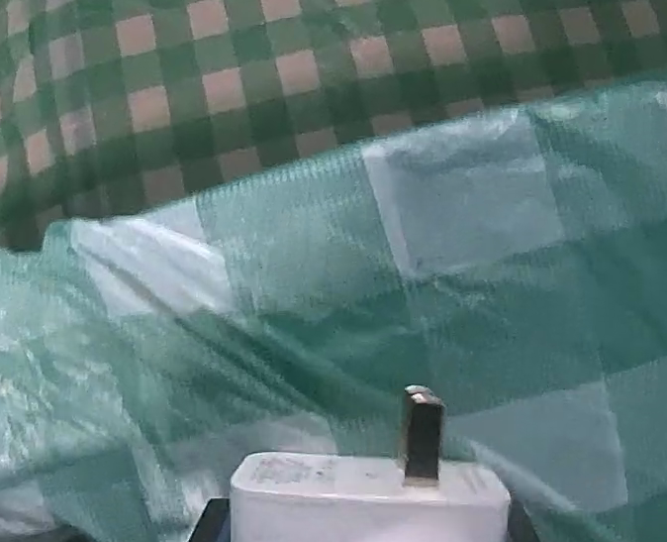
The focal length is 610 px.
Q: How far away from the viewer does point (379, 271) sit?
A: Approximately 123 millimeters.
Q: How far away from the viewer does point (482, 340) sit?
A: Approximately 122 millimeters.
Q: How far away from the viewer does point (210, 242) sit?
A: Approximately 124 millimeters.
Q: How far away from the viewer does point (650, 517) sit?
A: Approximately 118 millimeters.
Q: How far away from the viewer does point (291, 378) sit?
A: Approximately 122 millimeters.
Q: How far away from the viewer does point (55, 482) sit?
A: Approximately 124 millimeters.
